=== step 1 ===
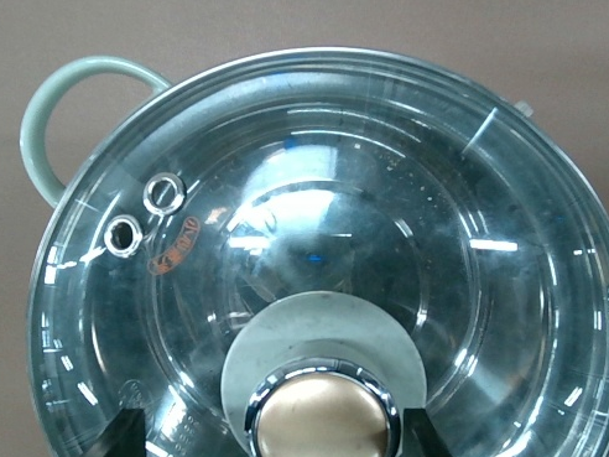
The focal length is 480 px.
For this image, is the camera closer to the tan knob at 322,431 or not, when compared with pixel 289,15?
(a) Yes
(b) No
a
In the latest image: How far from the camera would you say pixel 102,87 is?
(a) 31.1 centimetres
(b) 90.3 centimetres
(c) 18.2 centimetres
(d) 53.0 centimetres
a
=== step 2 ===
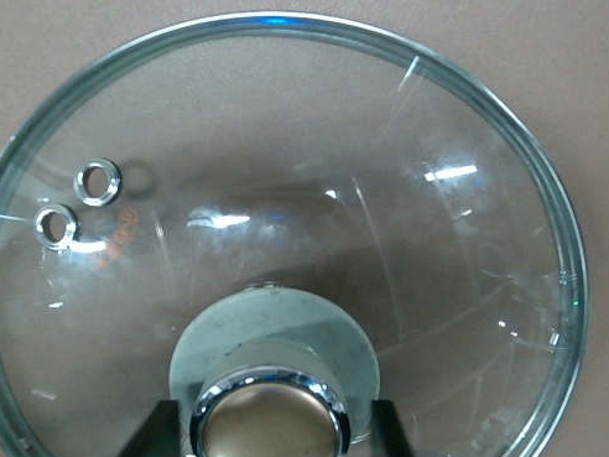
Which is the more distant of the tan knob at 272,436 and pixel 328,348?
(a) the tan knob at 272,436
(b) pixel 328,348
b
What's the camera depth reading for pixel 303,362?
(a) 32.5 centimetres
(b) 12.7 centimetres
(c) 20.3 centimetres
b
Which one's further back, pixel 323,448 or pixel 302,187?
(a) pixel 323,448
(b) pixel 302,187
b
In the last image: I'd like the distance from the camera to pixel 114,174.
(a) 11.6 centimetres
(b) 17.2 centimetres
b
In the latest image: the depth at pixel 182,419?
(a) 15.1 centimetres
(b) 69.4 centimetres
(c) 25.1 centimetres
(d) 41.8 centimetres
a
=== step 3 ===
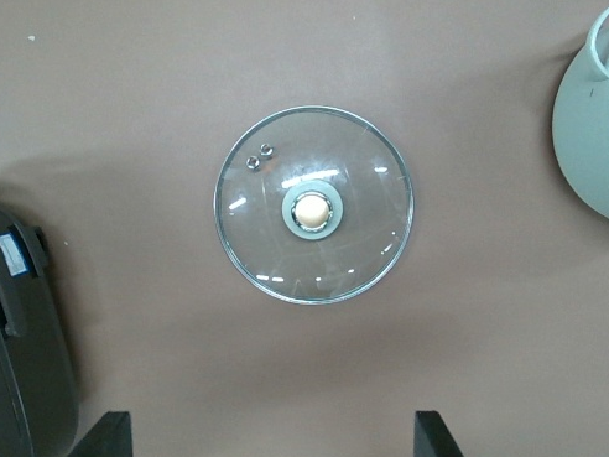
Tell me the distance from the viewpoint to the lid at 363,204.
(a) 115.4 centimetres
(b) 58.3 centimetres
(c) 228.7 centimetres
b
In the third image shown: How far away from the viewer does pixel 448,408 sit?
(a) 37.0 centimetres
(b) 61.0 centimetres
b
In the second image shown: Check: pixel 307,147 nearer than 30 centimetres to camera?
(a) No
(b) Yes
b
